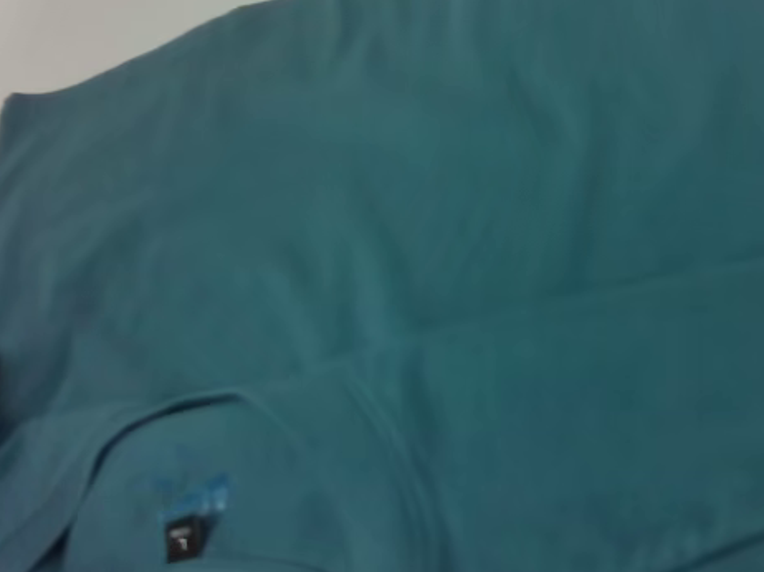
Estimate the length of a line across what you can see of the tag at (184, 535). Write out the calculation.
Physical size ~ 1.3 cm
Edge pixels: (184, 518), (184, 559)
Size in pixels = 559 - 518 = 41 px
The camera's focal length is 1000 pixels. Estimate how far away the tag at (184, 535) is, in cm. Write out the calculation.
Distance = focal length * physical size / size in pixels = 1000 * 1.3 / 41 = 31.7 cm
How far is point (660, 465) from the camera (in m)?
0.263
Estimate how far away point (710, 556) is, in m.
0.244
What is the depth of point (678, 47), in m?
0.370
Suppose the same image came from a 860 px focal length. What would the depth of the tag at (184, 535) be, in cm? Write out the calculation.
Distance = focal length * physical size / size in pixels = 860 * 1.3 / 41 = 27.3 cm
